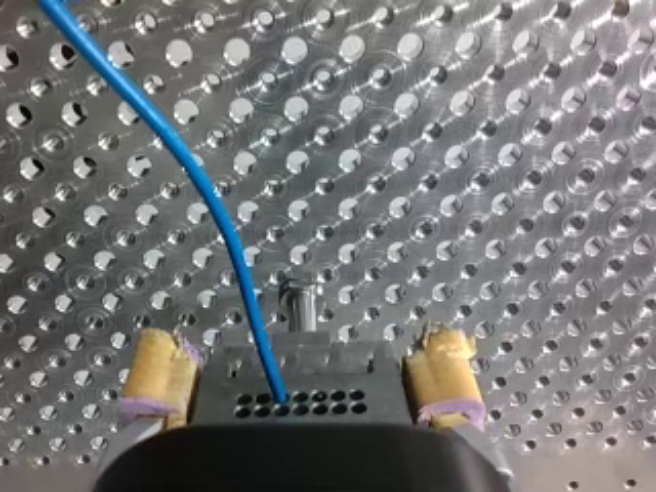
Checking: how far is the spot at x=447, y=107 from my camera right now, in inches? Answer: Roughly 9.0 in.
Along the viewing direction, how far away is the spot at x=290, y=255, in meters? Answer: Roughly 0.252 m.
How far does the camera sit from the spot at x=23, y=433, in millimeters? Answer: Roughly 286 mm.
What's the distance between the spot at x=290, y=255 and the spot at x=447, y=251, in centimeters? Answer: Roughly 6.5 cm.
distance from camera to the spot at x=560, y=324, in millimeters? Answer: Roughly 276 mm.
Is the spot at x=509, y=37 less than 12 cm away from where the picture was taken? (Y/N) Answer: N.
